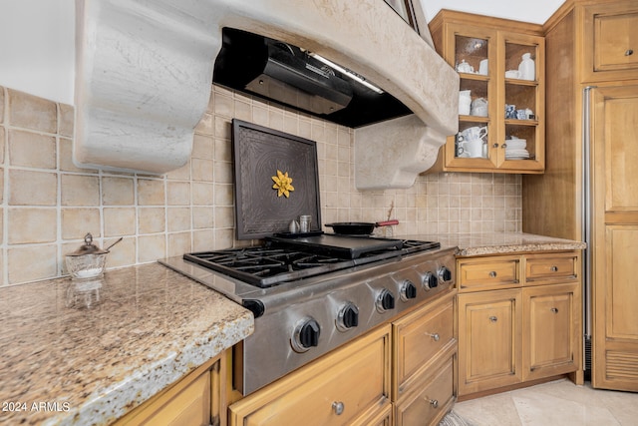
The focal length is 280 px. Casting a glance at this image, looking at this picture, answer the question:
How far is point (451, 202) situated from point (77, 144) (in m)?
2.27

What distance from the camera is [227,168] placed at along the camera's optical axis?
1.25m

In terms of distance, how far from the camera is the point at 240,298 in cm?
57

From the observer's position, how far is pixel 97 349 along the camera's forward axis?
376 mm

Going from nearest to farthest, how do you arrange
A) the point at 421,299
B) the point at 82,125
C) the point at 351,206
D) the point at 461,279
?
the point at 82,125, the point at 421,299, the point at 461,279, the point at 351,206

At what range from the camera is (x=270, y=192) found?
135 centimetres

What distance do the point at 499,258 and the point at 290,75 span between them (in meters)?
1.47

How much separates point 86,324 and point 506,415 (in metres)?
1.94

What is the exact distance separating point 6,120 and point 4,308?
50cm

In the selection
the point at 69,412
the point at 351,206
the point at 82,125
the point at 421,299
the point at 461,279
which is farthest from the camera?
the point at 351,206

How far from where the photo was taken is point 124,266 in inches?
37.0

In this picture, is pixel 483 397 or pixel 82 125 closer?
pixel 82 125

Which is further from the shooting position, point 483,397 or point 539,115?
point 539,115

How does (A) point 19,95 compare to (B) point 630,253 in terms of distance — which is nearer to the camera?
(A) point 19,95

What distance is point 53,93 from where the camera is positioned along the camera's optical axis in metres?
0.79

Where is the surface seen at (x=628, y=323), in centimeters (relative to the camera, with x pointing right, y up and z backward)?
(186, -67, -167)

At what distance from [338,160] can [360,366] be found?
1226 millimetres

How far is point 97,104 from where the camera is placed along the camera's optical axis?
0.68 metres

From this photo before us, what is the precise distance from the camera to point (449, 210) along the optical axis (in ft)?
7.30

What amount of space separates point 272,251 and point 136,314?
0.60m

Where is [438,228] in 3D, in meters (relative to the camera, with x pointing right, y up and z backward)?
(0.94, -0.13, -2.18)

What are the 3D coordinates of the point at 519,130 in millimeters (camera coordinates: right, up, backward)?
(1516, 624, -2092)

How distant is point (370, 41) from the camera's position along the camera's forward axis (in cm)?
98
